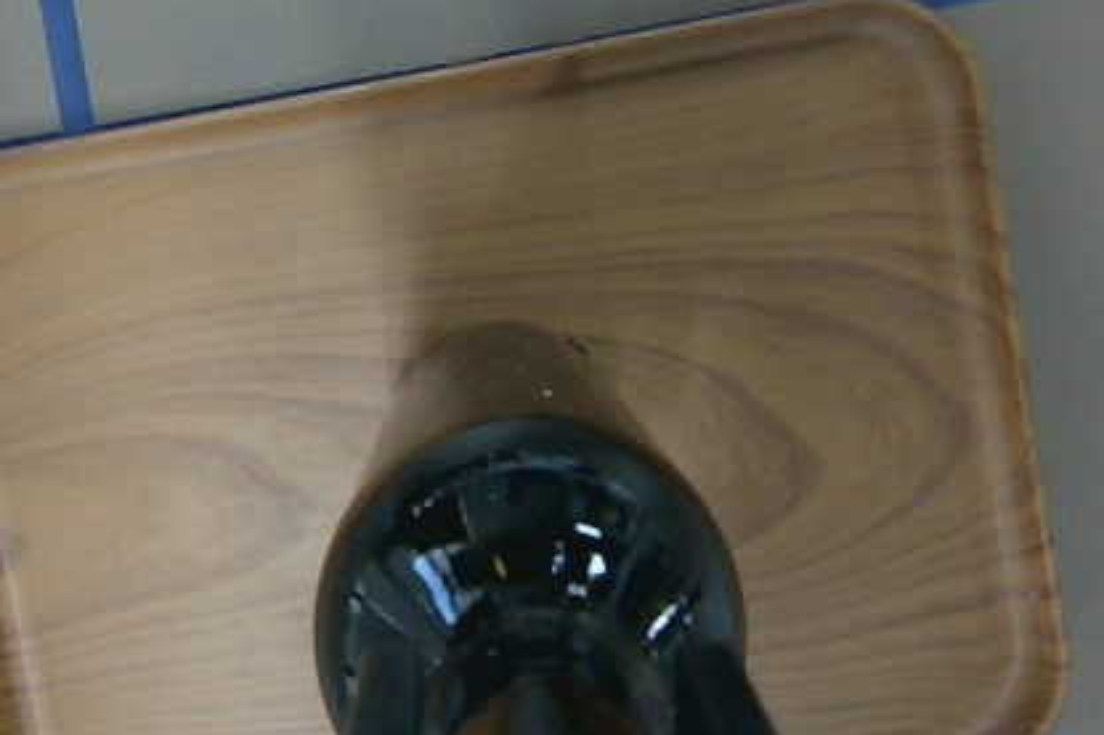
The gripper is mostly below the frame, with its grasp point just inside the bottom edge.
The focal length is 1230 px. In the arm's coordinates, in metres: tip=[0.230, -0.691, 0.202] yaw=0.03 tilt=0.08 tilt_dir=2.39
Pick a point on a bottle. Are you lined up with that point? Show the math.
Bottle: at (526, 566)
Where the gripper would land: (535, 439)
Gap right in the image: about -0.004 m
Gap up in the image: about 0.016 m, ignoring height (the point only appears below the landing spot because of the viewpoint)
Image right, in the arm's axes = (cos(yaw), sin(yaw)) = (cos(0.03), sin(0.03)) = (1.000, 0.030)
Image up, in the arm's axes = (-sin(yaw), cos(yaw)) = (-0.030, 1.000)
Move = gap right * image right + gap up * image up = -0.004 * (1.000, 0.030) + 0.016 * (-0.030, 1.000) = (-0.004, 0.016) m
Goal = tip + move = (0.230, -0.691) + (-0.004, 0.016) = (0.226, -0.675) m
Distance to move = sqrt((-0.004)^2 + 0.016^2) = 0.016 m
Lined up (within 0.02 m)? 0.016 < 0.02, so yes
